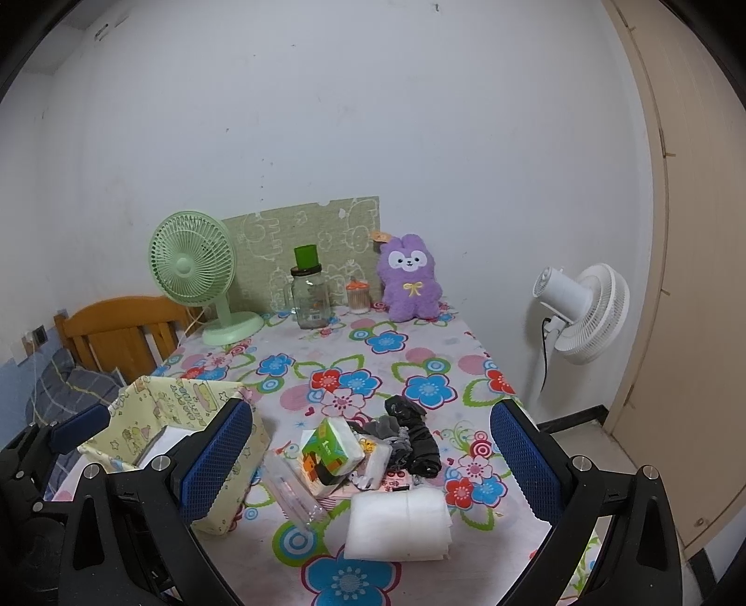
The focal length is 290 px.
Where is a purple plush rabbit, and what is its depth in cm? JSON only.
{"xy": [413, 293], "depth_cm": 62.9}
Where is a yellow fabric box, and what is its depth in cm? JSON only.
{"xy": [154, 402], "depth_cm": 31.9}
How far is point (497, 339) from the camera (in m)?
0.844
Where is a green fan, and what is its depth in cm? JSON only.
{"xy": [192, 255], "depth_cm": 49.1}
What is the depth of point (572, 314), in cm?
61.3
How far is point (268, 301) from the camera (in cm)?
77.9
